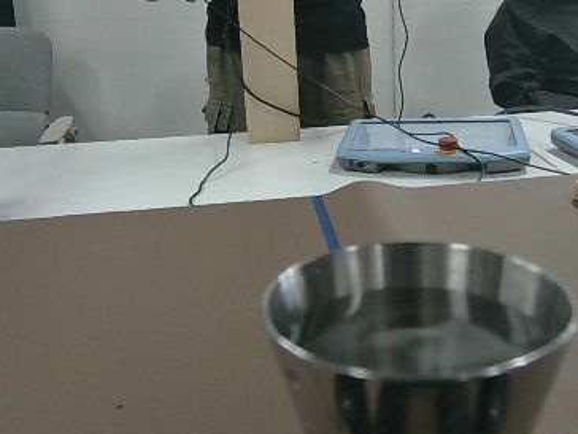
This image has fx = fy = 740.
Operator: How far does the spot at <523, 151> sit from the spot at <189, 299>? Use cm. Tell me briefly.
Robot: Straight line: 70.8 centimeters.
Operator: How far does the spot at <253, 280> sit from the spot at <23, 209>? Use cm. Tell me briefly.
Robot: Straight line: 61.0 centimeters.
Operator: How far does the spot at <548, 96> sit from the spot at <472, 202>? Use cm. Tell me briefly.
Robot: Straight line: 126.1 centimeters.
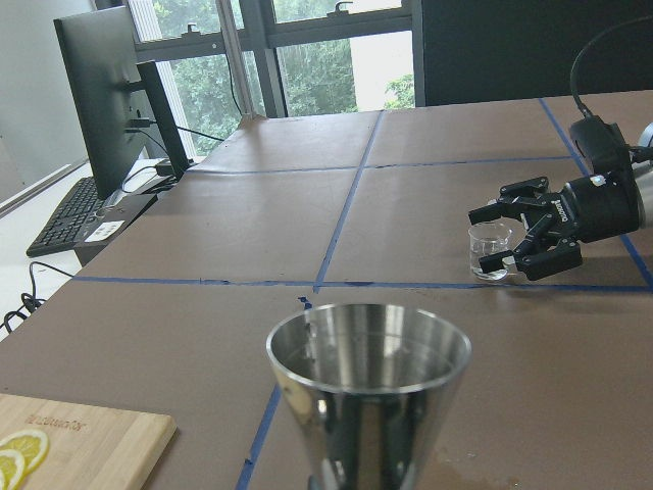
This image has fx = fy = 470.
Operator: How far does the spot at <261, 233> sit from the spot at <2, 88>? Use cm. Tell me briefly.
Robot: Straight line: 188.4 centimeters.
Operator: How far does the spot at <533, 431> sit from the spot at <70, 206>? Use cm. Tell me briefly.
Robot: Straight line: 121.0 centimeters.
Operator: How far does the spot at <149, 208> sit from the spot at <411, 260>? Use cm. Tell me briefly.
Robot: Straight line: 55.1 centimeters.
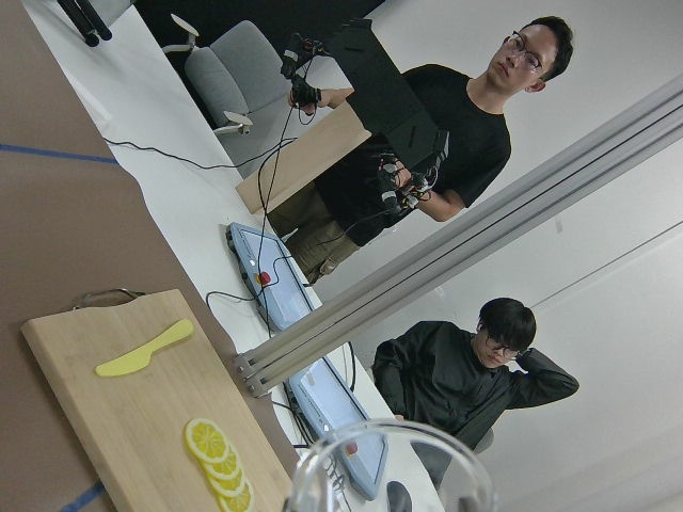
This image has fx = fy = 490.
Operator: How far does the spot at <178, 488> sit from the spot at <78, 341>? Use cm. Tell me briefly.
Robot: Straight line: 18.2 centimeters.
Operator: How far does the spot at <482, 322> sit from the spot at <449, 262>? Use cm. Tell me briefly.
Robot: Straight line: 131.7 centimeters.
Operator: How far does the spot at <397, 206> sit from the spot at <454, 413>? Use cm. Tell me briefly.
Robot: Straight line: 85.0 centimeters.
